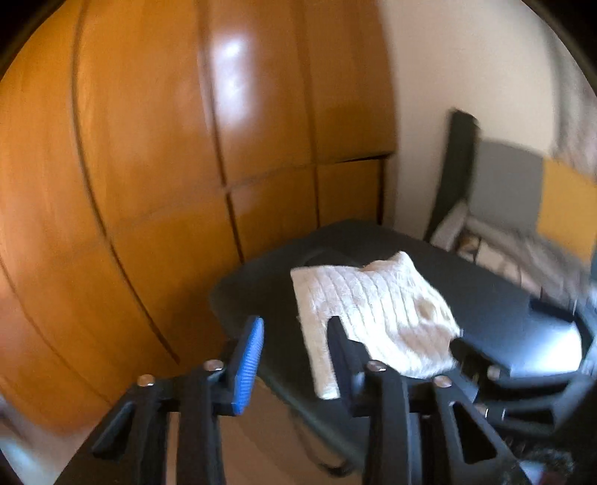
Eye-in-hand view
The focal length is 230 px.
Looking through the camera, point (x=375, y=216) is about 45.7 in away.
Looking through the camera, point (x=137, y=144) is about 16.8 in away.
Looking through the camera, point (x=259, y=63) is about 20.4 in away.
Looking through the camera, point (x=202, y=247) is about 25.8 in away.
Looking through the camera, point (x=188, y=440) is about 1.8 in away.
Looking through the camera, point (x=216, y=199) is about 24.8 in away.
